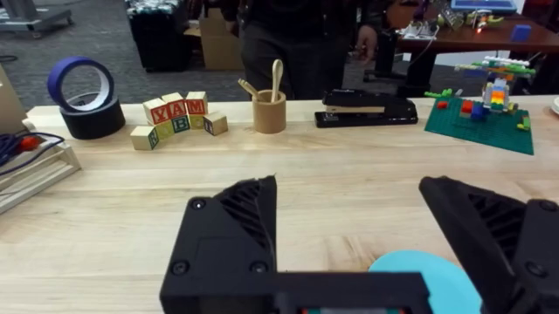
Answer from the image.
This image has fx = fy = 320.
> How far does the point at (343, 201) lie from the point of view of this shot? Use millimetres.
419mm
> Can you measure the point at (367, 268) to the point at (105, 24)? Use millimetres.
5741mm
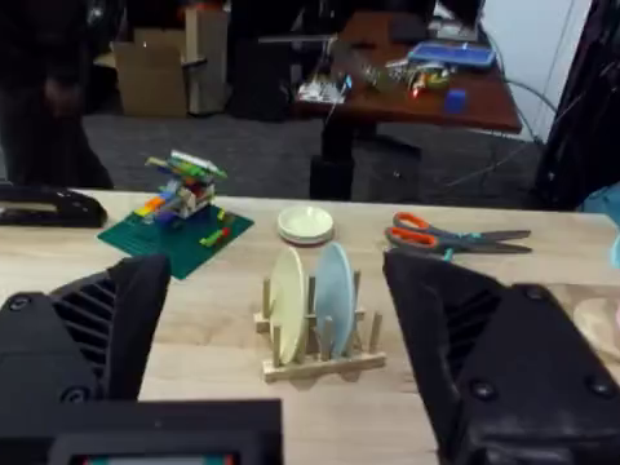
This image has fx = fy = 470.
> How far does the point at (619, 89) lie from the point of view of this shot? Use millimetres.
2026mm
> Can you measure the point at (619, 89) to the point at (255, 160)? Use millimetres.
1800mm
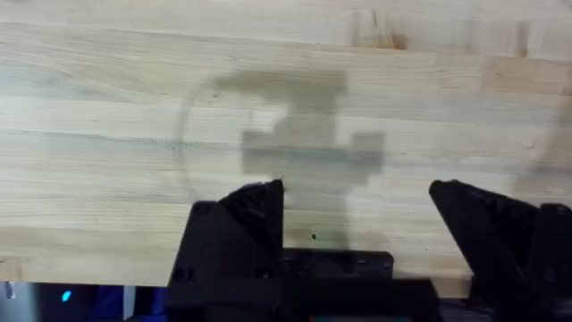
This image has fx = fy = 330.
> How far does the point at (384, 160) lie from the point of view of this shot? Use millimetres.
460mm
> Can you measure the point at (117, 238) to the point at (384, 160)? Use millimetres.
402mm
